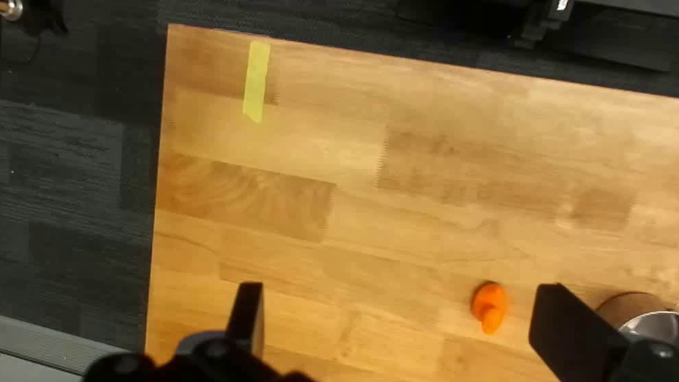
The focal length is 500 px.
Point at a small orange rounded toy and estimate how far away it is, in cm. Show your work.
Location: (490, 297)
Endpoints: (481, 322), (500, 284)
Span in the image = sqrt((500 - 481)**2 + (322 - 284)**2) = 42 px
Actual span ~ 5.0 cm
Distance from the camera = focal length * actual span / span in the image = 500 * 5.0 / 42 = 59.5 cm
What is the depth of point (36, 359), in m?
1.820
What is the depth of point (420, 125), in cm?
56.3
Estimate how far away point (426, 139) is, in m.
0.565
